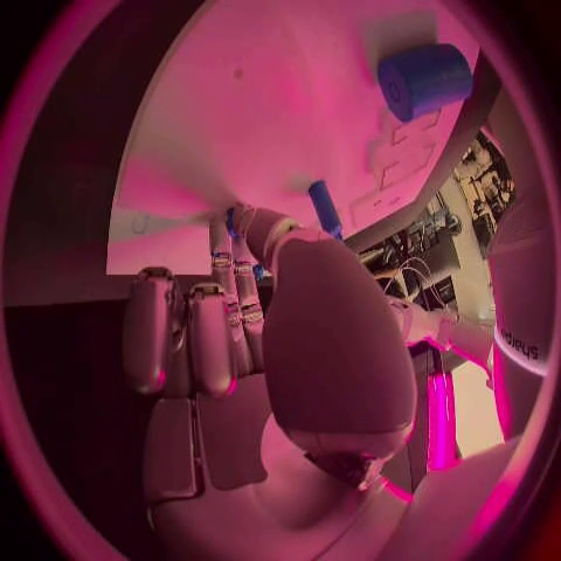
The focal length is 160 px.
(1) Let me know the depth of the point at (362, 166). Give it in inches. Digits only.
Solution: 5
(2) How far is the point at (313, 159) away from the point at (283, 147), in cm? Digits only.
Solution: 3
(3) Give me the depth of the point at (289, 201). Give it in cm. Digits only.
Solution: 16
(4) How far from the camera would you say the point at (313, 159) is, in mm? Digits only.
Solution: 114
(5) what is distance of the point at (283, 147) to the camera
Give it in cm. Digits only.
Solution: 10
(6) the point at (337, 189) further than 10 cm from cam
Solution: Yes.
